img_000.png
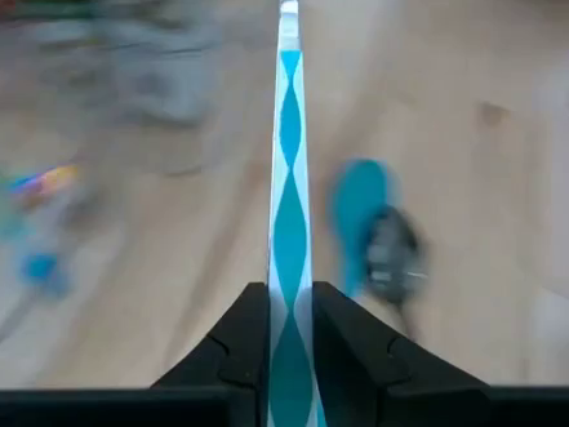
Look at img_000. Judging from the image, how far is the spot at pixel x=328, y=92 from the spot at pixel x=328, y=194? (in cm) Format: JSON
{"answer_cm": 8.6}
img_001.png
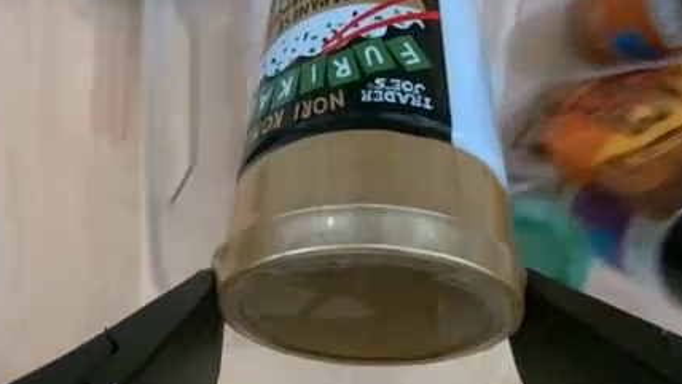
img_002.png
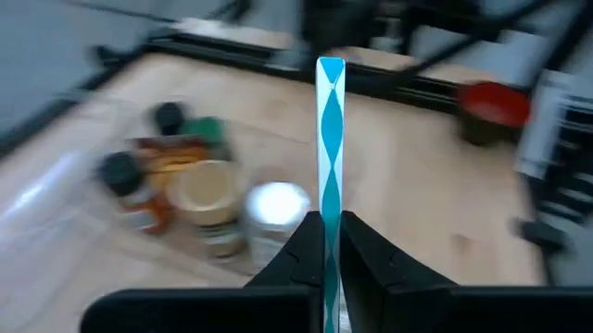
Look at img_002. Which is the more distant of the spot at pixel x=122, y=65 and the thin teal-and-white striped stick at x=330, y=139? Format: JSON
{"answer": "spot at pixel x=122, y=65"}
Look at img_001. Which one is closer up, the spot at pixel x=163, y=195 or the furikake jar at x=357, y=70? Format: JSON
{"answer": "furikake jar at x=357, y=70"}
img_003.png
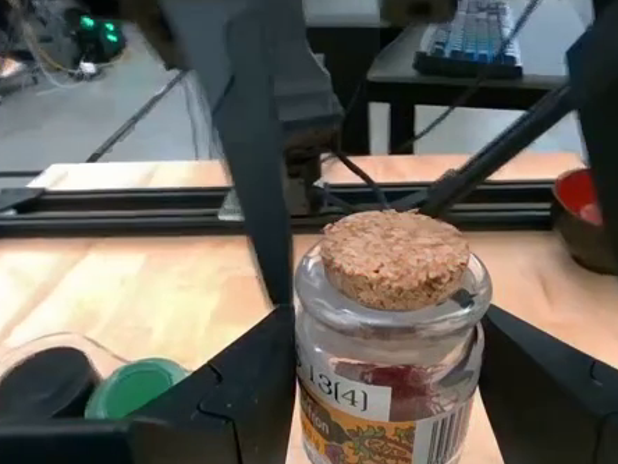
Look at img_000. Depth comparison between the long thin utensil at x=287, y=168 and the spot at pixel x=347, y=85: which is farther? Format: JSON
{"answer": "spot at pixel x=347, y=85"}
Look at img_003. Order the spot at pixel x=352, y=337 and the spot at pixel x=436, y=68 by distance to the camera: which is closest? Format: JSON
{"answer": "spot at pixel x=352, y=337"}
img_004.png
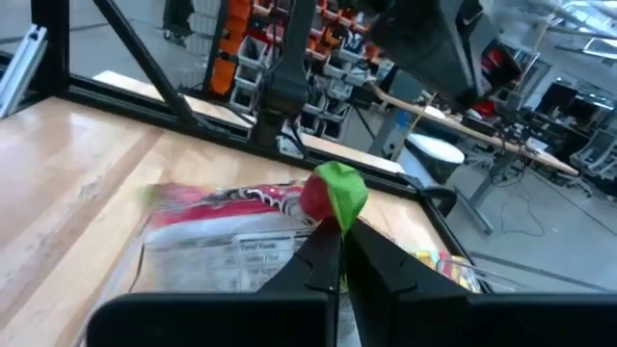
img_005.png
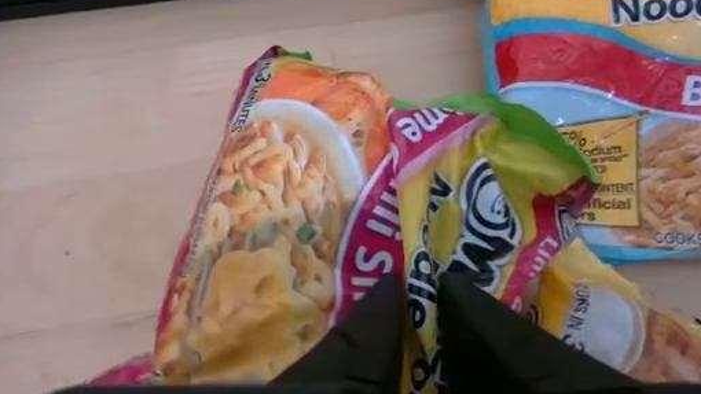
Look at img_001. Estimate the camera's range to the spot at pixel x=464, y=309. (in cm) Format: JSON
{"answer_cm": 8.5}
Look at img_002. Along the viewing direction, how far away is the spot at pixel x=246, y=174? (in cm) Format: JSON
{"answer_cm": 43.1}
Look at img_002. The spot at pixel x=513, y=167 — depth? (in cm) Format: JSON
{"answer_cm": 44.6}
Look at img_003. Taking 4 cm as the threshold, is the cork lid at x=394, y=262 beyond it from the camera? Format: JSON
{"answer": true}
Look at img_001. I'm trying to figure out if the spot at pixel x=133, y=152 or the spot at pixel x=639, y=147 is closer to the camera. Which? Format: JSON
{"answer": "spot at pixel x=639, y=147"}
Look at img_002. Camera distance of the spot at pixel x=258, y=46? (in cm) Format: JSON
{"answer_cm": 62.7}
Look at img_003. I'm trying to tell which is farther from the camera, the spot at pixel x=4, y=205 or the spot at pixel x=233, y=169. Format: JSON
{"answer": "spot at pixel x=4, y=205"}
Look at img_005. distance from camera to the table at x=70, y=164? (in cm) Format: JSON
{"answer_cm": 14.5}
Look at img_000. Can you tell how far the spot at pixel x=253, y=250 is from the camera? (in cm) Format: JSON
{"answer_cm": 24.2}
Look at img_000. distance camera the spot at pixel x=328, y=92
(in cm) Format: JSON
{"answer_cm": 30.9}
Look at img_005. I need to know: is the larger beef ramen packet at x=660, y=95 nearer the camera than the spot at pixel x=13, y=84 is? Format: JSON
{"answer": true}
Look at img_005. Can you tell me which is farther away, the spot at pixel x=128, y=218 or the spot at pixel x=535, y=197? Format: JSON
{"answer": "spot at pixel x=128, y=218"}
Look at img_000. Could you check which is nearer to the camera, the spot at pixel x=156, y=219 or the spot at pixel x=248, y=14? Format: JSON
{"answer": "spot at pixel x=156, y=219"}
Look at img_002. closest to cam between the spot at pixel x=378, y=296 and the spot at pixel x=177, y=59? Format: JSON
{"answer": "spot at pixel x=378, y=296"}
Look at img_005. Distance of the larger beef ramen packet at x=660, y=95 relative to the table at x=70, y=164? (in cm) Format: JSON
{"answer_cm": 18.1}
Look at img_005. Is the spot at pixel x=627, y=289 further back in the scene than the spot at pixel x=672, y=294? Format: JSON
{"answer": false}
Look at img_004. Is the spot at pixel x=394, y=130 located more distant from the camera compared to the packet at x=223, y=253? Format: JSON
{"answer": true}
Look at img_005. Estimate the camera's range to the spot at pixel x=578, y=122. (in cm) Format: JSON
{"answer_cm": 13.0}
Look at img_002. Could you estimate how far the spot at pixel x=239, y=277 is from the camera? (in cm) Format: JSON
{"answer_cm": 33.2}
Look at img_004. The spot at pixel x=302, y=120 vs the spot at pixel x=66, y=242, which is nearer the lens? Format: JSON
{"answer": "spot at pixel x=66, y=242"}
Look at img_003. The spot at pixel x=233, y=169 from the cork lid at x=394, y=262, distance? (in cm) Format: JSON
{"answer_cm": 3.6}
